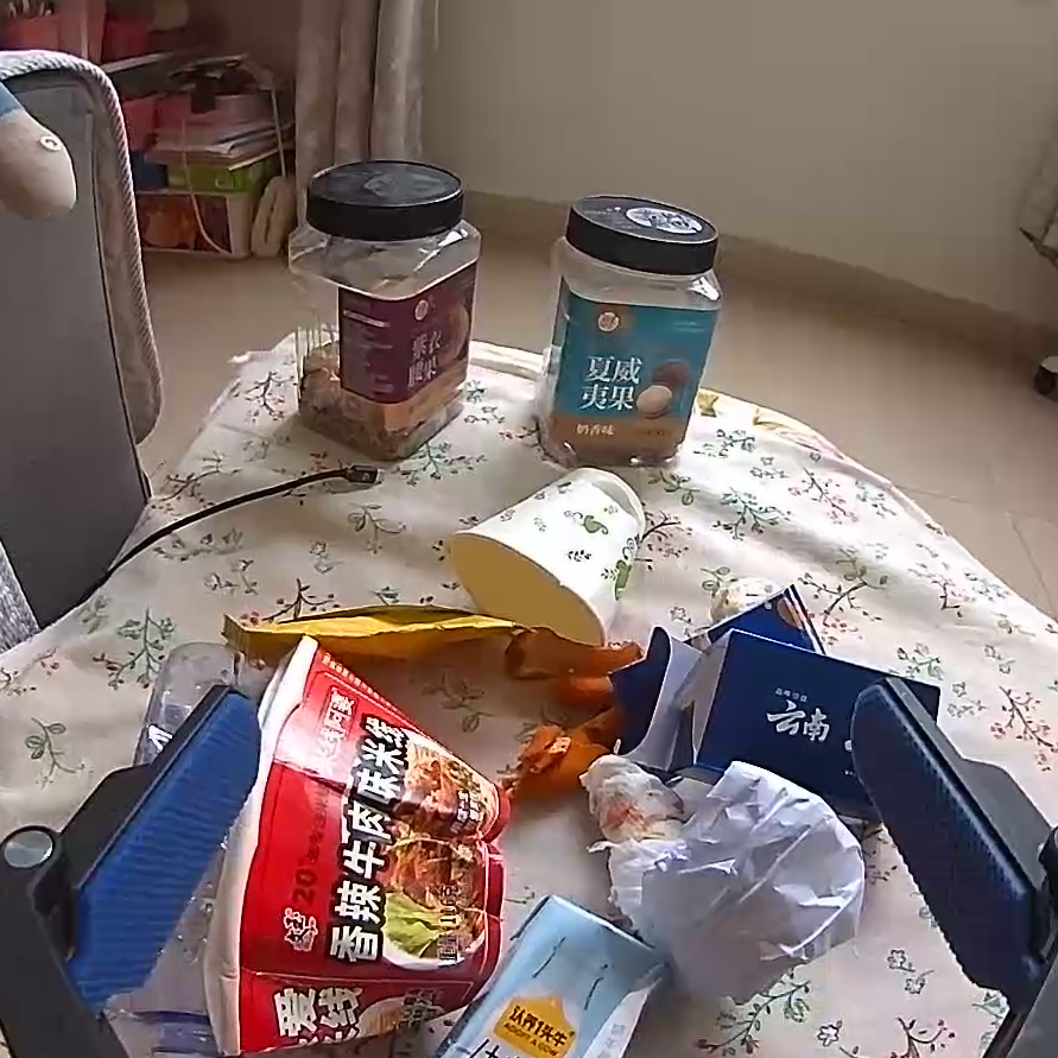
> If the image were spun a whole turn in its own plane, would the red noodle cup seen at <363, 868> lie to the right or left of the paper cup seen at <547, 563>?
Left.
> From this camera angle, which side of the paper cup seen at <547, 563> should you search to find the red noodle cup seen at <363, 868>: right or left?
Left.
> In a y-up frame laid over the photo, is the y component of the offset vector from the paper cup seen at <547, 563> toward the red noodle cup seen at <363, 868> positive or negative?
Negative.
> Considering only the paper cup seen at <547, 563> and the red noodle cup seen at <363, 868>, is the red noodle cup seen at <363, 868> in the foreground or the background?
The foreground.
